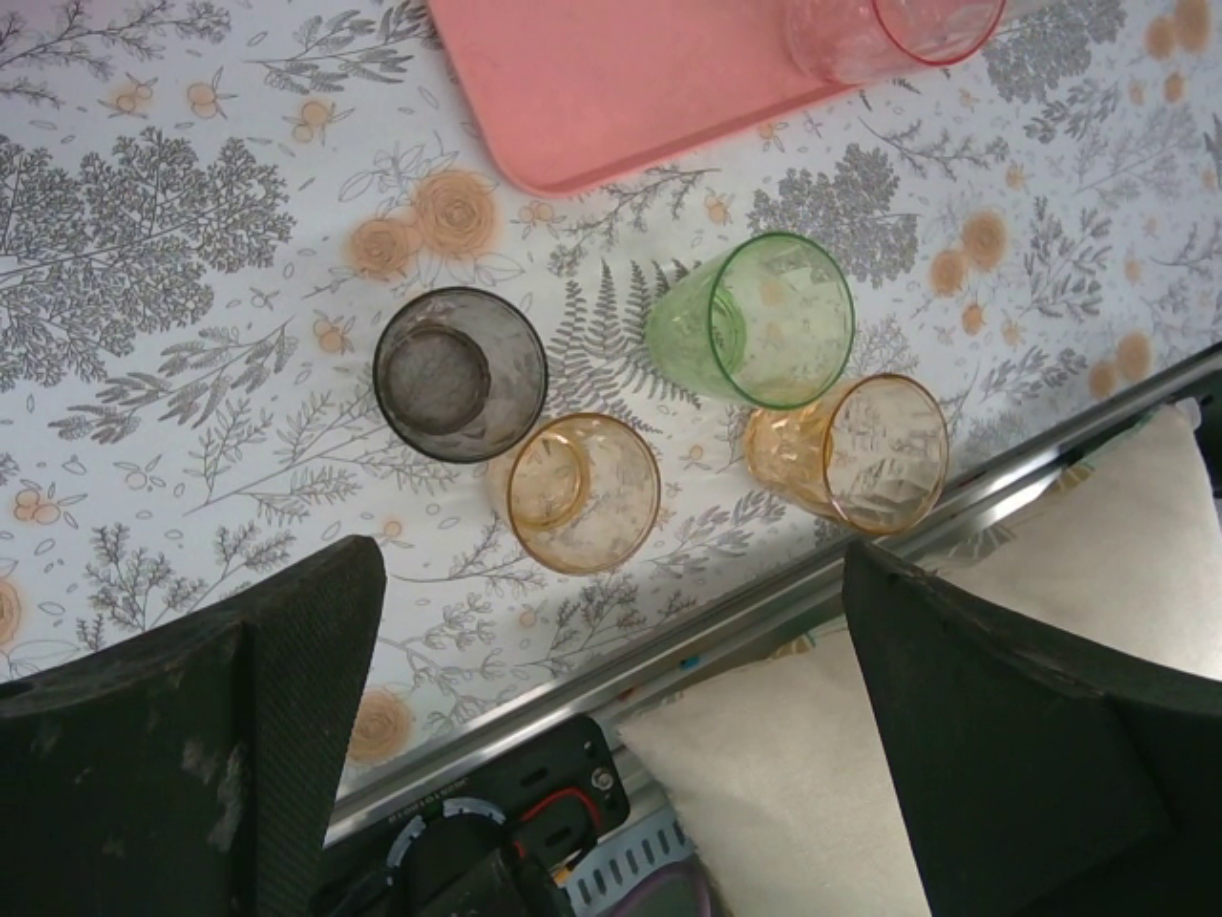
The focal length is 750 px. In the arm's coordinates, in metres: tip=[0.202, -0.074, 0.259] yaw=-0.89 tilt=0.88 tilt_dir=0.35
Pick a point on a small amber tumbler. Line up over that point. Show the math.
Small amber tumbler: pixel (860, 457)
Where the gripper would land: (433, 473)
Gap right in the picture ≈ 0.230 m
Gap up in the picture ≈ 0.006 m
Picture right, in the arm's axes = (cos(yaw), sin(yaw)) = (cos(-0.89), sin(-0.89)) = (0.629, -0.777)
Picture up, in the arm's axes = (-sin(yaw), cos(yaw)) = (0.777, 0.629)
Move = gap right × picture right + gap up × picture up = 0.230 × (0.629, -0.777) + 0.006 × (0.777, 0.629) = (0.149, -0.175) m
Target = tip + move = (0.202, -0.074) + (0.149, -0.175) = (0.351, -0.249) m
Length of the move = √(0.149² + (-0.175)²) = 0.230 m
Lined up before the move (within 0.02 m)? 0.230 ≥ 0.02, so no
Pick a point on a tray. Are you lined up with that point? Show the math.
Tray: pixel (587, 90)
Where the gripper would land: (433, 473)
Gap right in the picture ≈ 0.082 m
Gap up in the picture ≈ 0.203 m
Picture right, in the arm's axes = (cos(yaw), sin(yaw)) = (cos(-0.89), sin(-0.89)) = (0.629, -0.777)
Picture up, in the arm's axes = (-sin(yaw), cos(yaw)) = (0.777, 0.629)
Move = gap right × picture right + gap up × picture up = 0.082 × (0.629, -0.777) + 0.203 × (0.777, 0.629) = (0.209, 0.064) m
Target = tip + move = (0.202, -0.074) + (0.209, 0.064) = (0.411, -0.010) m
Length of the move = √(0.209² + 0.064²) = 0.219 m
Lined up (within 0.02 m)? 0.219 ≥ 0.02, so no
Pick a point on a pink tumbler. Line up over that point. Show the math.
Pink tumbler: pixel (850, 42)
Where the gripper would land: (433, 473)
Gap right in the picture ≈ 0.216 m
Gap up in the picture ≈ 0.230 m
Picture right, in the arm's axes = (cos(yaw), sin(yaw)) = (cos(-0.89), sin(-0.89)) = (0.629, -0.777)
Picture up, in the arm's axes = (-sin(yaw), cos(yaw)) = (0.777, 0.629)
Move = gap right × picture right + gap up × picture up = 0.216 × (0.629, -0.777) + 0.230 × (0.777, 0.629) = (0.315, -0.023) m
Target = tip + move = (0.202, -0.074) + (0.315, -0.023) = (0.517, -0.097) m
Length of the move = √(0.315² + (-0.023)²) = 0.316 m
Lined up before the move (within 0.02 m)? 0.316 ≥ 0.02, so no
